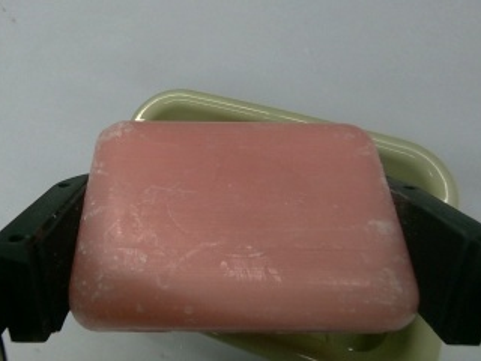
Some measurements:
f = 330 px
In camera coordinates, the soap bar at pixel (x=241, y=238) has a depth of three inches.
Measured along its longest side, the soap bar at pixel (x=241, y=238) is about three inches.
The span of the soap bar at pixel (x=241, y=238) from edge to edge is two inches.
